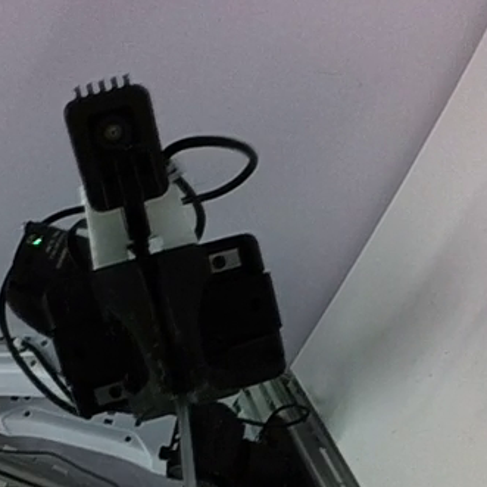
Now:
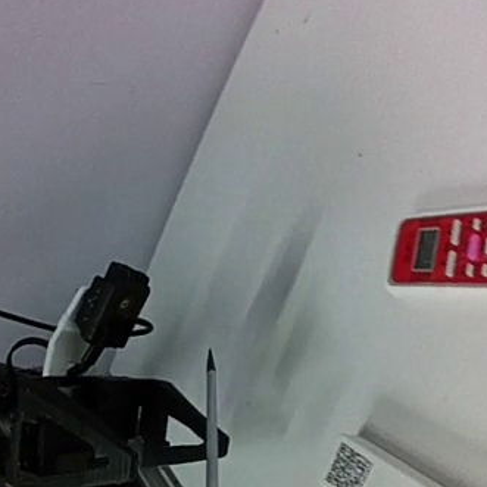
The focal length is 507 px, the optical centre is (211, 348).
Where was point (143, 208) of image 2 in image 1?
[353, 208]
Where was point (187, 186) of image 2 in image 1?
[403, 194]
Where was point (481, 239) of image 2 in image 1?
out of view
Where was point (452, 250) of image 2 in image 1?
out of view
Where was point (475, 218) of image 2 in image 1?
out of view
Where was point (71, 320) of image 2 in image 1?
moved
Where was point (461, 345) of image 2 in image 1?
out of view
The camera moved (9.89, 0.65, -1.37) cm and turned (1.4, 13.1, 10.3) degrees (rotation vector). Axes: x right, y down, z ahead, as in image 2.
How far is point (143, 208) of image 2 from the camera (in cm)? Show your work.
Same point in image 1: (353, 208)
Lens distortion: too large to triangulate
Depth by eye ~ 67.8 cm
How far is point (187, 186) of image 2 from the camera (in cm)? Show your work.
Same point in image 1: (403, 194)
Lens distortion: too large to triangulate
Depth by eye ~ 65.2 cm
